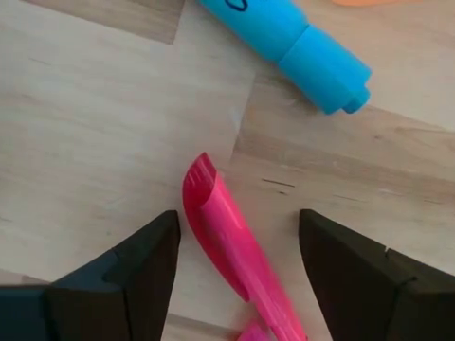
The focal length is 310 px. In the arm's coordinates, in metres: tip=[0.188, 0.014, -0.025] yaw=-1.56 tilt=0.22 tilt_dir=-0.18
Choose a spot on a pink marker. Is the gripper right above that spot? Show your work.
Pink marker: pixel (225, 236)
Going straight down, the gripper lands at: (241, 226)
Offset right in the picture ≈ -0.007 m
Offset up in the picture ≈ 0.001 m
Picture right, in the arm's axes = (cos(yaw), sin(yaw)) = (cos(-1.56), sin(-1.56)) = (0.011, -1.000)
Picture up, in the arm's axes = (-sin(yaw), cos(yaw)) = (1.000, 0.011)
Move = offset right × picture right + offset up × picture up = -0.007 × (0.011, -1.000) + 0.001 × (1.000, 0.011) = (0.001, 0.007) m
New position = tip + move = (0.188, 0.014) + (0.001, 0.007) = (0.189, 0.021) m
Length of the move = √(0.001² + 0.007²) = 0.007 m
Lined up (within 0.02 m)? 0.007 < 0.02, so yes
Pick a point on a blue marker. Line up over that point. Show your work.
Blue marker: pixel (296, 43)
Going straight down, the gripper lands at: (241, 226)
Offset right in the picture ≈ 0.013 m
Offset up in the picture ≈ 0.058 m
Picture right, in the arm's axes = (cos(yaw), sin(yaw)) = (cos(-1.56), sin(-1.56)) = (0.011, -1.000)
Picture up, in the arm's axes = (-sin(yaw), cos(yaw)) = (1.000, 0.011)
Move = offset right × picture right + offset up × picture up = 0.013 × (0.011, -1.000) + 0.058 × (1.000, 0.011) = (0.058, -0.012) m
New position = tip + move = (0.188, 0.014) + (0.058, -0.012) = (0.246, 0.002) m
Length of the move = √(0.058² + (-0.012)²) = 0.059 m
Lined up to begin with (within 0.02 m)? 0.059 ≥ 0.02, so no
